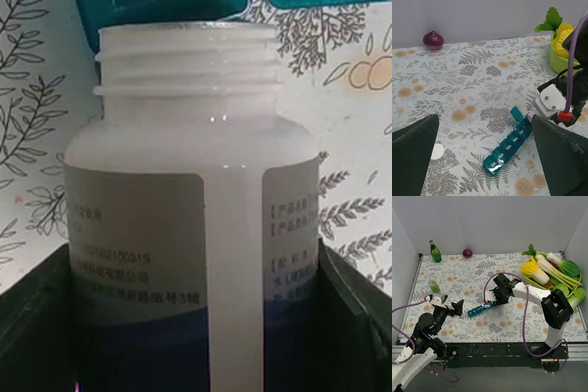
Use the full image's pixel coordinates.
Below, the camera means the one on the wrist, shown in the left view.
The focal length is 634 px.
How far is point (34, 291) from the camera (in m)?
0.108
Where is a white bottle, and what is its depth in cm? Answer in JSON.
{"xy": [188, 151], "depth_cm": 10.4}
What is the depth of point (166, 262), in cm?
10.5
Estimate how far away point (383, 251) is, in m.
0.230
